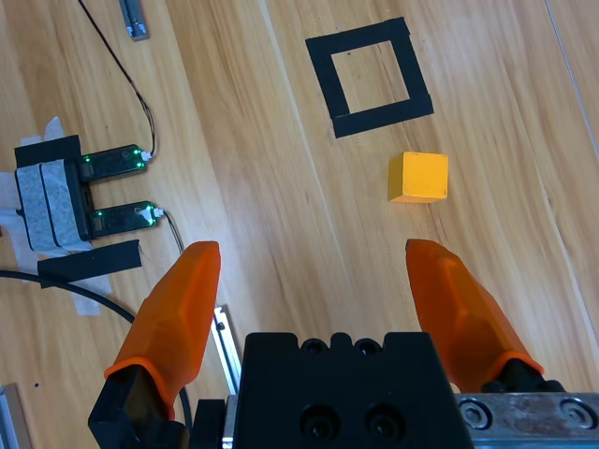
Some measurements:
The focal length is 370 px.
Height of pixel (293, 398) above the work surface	26.8 cm
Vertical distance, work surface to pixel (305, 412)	27.0 cm
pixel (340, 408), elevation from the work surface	27.1 cm
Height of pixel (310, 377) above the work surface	26.5 cm
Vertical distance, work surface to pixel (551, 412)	26.7 cm
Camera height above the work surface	33.9 cm
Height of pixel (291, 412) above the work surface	27.1 cm
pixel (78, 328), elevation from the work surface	0.0 cm
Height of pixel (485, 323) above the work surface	24.2 cm
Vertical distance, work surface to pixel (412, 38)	0.0 cm
